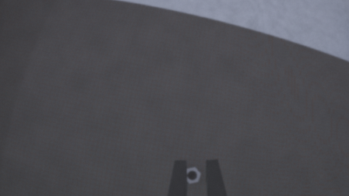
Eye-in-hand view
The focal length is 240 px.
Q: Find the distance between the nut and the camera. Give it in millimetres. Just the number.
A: 400
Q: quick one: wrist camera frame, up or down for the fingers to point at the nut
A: down
